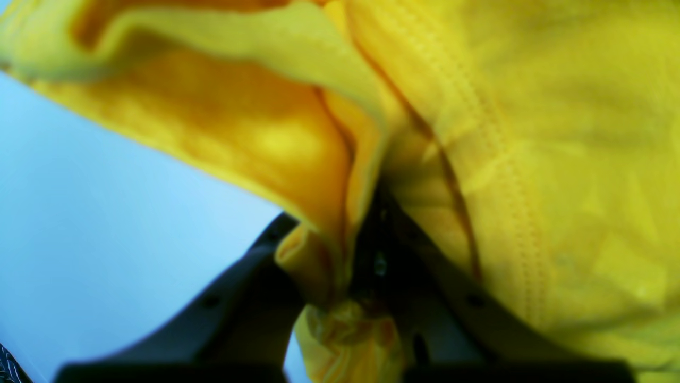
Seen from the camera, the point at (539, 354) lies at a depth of 4.9 cm.
